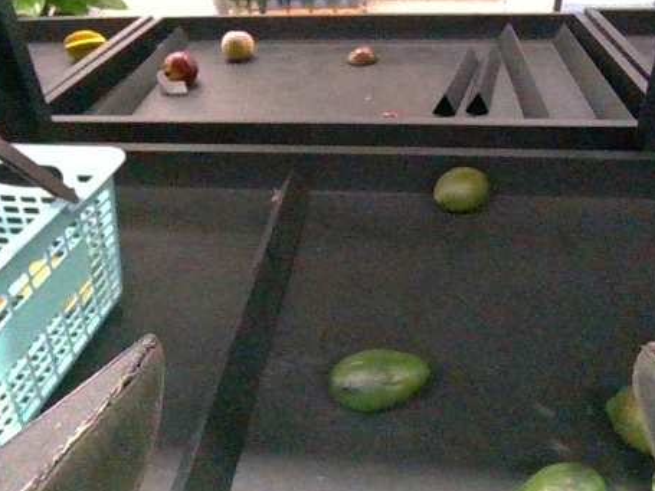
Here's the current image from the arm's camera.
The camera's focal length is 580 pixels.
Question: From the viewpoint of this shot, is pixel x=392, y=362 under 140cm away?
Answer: Yes.

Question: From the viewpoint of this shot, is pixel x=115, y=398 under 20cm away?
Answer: Yes.

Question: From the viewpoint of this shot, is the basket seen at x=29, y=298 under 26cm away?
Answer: No.

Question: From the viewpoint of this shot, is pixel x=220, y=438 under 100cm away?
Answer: Yes.

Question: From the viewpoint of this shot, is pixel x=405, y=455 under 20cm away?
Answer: No.

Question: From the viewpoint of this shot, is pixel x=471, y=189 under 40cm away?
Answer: No.

